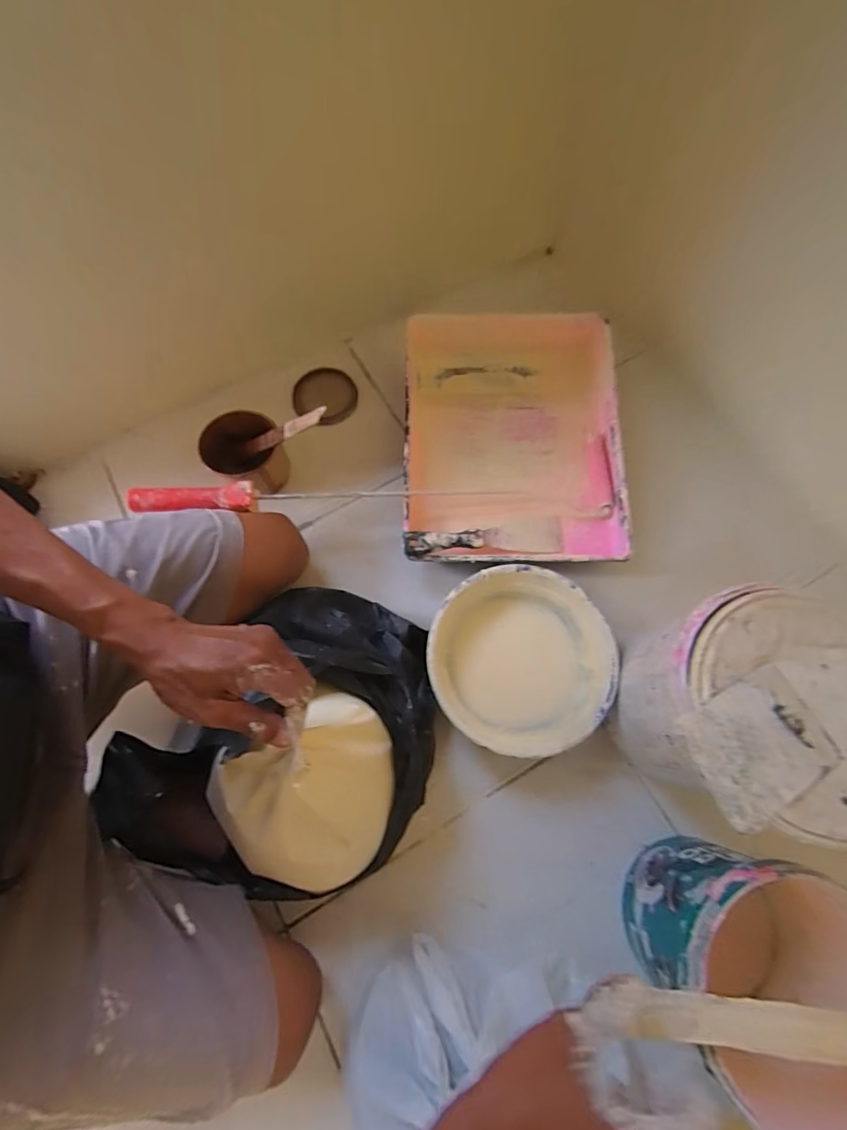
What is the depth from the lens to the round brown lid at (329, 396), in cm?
68.9
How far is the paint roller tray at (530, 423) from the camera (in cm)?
62.5
